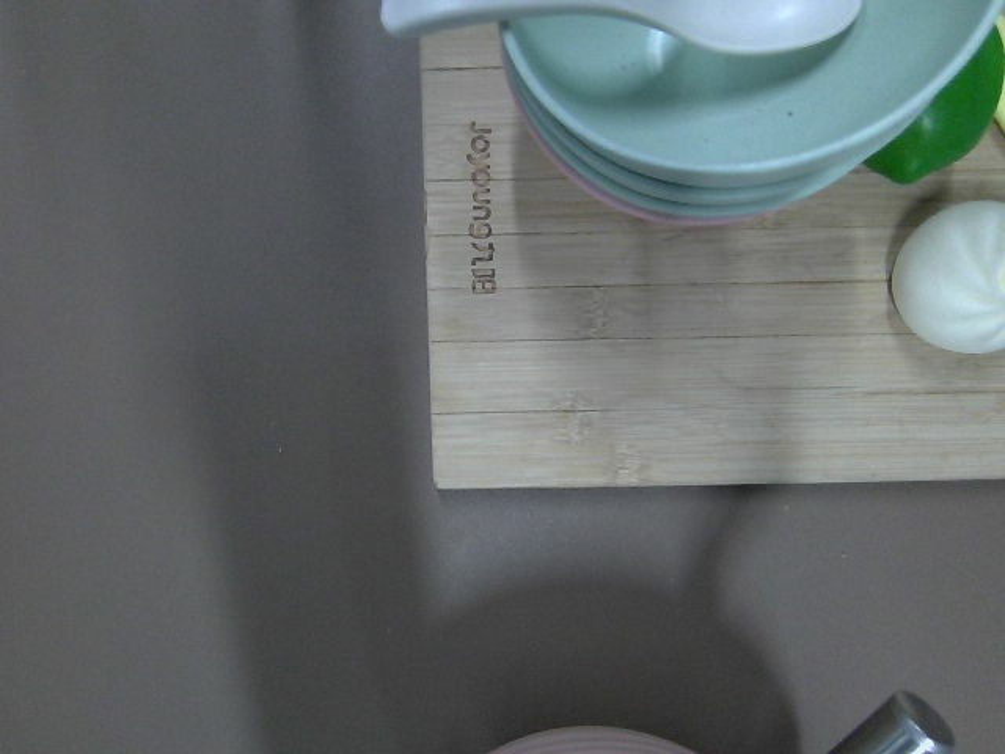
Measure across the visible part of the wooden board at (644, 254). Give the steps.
Actual size ≈ 19.8 cm
Edges: (427, 258), (893, 251)
Size in the image = √((893 - 427)² + (258 - 251)²) = 466 px
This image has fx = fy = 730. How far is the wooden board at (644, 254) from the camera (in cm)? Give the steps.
Depth = focal length · actual size / size in the image = 730 · 19.8 / 466 = 31.0 cm
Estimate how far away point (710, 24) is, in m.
0.23
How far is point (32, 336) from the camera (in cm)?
32.8
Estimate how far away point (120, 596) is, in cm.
33.7
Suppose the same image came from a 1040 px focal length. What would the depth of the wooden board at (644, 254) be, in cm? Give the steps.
Depth = focal length · actual size / size in the image = 1040 · 19.8 / 466 = 44.2 cm
